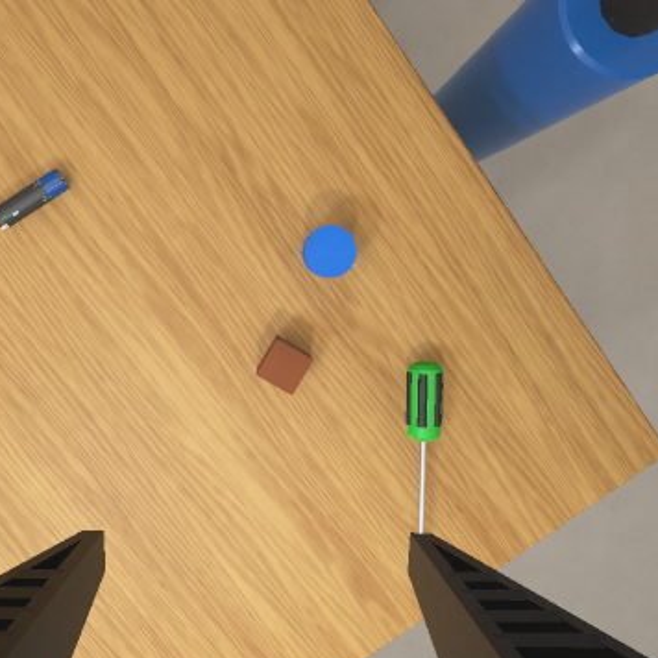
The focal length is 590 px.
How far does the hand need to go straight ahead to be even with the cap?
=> Estimated 24.2 cm.
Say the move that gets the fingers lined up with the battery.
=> Adjust 14.0 cm to the left and 9.2 cm up.
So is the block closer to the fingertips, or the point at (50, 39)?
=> Looks like the block.
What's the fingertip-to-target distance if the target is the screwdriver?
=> 26.8 cm.
